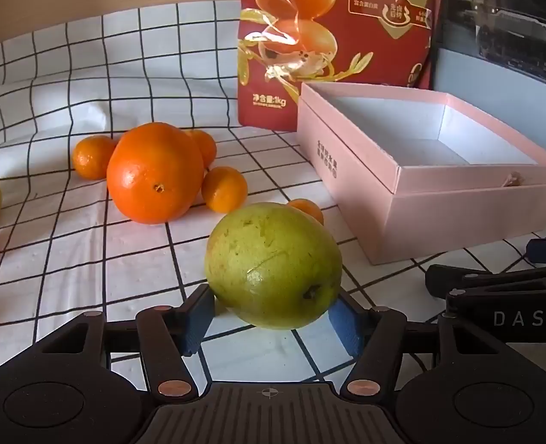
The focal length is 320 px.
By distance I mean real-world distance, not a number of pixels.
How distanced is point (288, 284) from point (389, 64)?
1.044 feet

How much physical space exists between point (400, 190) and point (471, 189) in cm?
5.7

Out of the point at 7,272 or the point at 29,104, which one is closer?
the point at 7,272

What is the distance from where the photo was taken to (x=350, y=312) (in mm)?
108

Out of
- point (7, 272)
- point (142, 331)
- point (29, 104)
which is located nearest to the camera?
point (142, 331)

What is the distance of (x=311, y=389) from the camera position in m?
0.062

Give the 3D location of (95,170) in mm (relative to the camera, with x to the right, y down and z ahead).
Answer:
(-162, -46, 259)

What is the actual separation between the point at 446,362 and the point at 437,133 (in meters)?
0.367

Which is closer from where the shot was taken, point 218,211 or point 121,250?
point 121,250

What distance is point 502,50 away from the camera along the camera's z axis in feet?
1.022

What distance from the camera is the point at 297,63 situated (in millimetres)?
316

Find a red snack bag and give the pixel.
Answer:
(332, 21)

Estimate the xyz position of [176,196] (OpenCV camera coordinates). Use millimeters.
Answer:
(-59, -15, 189)

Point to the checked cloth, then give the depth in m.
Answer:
[54, 261], 0.183 m

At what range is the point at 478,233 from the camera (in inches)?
7.71

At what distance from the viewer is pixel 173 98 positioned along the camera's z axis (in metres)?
0.330

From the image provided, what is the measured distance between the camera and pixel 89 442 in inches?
1.60

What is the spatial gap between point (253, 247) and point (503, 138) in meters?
0.298

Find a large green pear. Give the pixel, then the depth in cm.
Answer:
(273, 265), 10.9 cm

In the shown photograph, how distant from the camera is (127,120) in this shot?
30.0 cm
